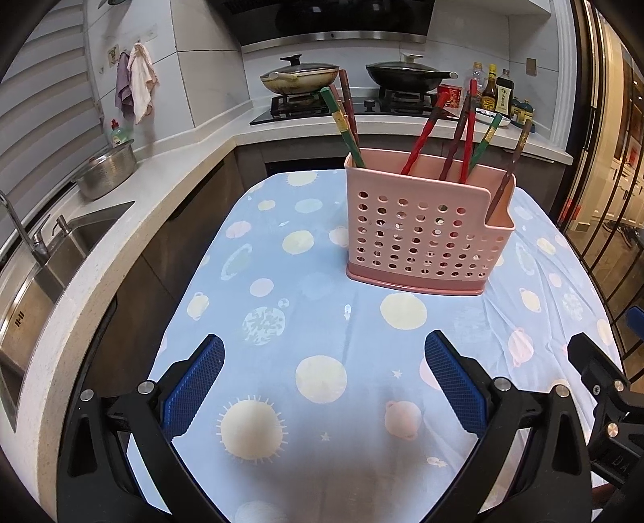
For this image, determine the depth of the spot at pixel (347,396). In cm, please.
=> Approx. 20.6 centimeters
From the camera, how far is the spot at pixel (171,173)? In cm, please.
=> Approx. 51.7 centimeters
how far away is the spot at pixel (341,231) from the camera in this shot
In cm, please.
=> Approx. 37.1 centimeters
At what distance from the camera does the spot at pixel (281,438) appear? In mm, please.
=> Approx. 179 millimeters
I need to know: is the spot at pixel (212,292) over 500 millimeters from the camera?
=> No
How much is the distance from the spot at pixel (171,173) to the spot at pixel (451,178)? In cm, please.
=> Approx. 61.1 centimeters
